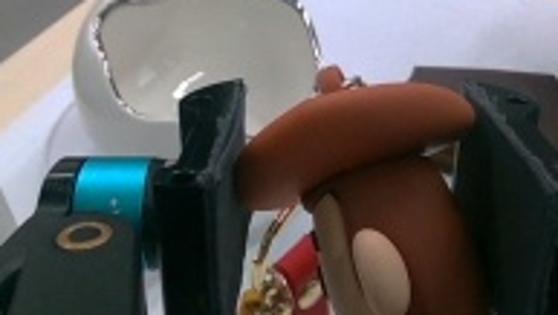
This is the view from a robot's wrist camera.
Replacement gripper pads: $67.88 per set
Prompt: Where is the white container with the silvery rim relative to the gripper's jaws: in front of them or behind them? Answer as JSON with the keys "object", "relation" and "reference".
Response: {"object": "white container with silvery rim", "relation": "behind", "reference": "gripper jaws"}

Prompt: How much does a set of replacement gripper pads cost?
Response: $67.88

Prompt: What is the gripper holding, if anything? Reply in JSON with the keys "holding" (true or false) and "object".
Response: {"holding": true, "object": "brown figure keychain"}

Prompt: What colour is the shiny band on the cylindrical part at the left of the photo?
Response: Bright blue

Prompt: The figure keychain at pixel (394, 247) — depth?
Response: about 9 centimeters

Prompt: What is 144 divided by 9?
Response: 16

